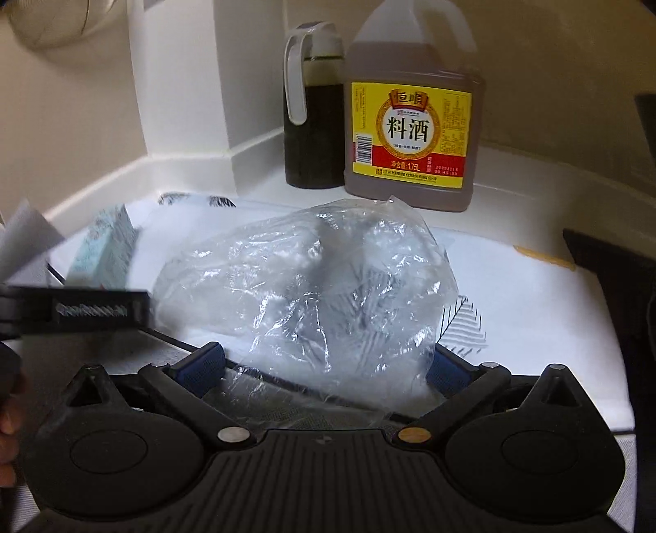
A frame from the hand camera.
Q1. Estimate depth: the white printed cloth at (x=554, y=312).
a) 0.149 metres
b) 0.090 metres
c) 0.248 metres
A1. a

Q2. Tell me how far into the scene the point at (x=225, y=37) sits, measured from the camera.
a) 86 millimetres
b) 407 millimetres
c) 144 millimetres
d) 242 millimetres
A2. d

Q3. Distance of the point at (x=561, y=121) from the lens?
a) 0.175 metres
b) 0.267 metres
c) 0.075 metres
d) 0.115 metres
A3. b

